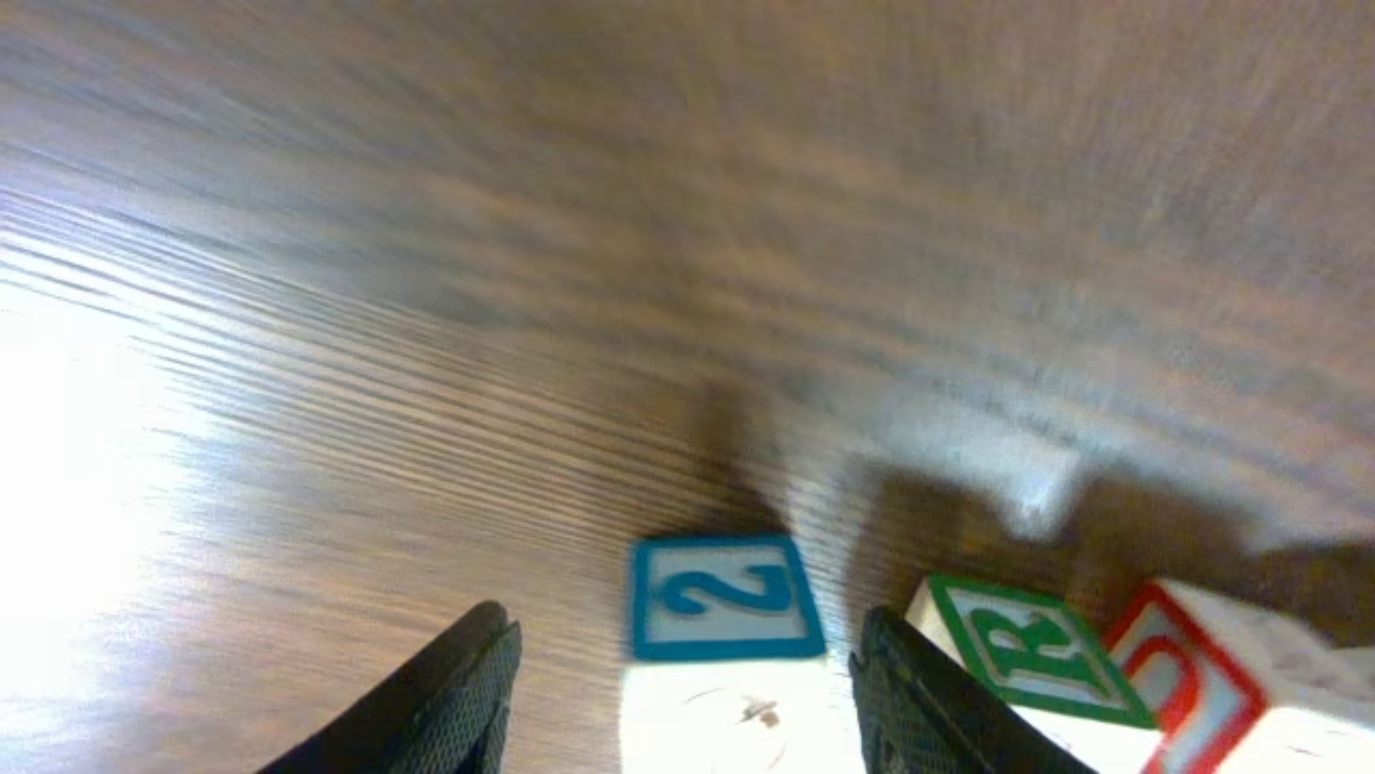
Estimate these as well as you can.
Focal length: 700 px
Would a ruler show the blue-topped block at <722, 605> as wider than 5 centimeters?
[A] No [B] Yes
[A]
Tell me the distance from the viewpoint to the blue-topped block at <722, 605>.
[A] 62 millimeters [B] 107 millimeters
[B]
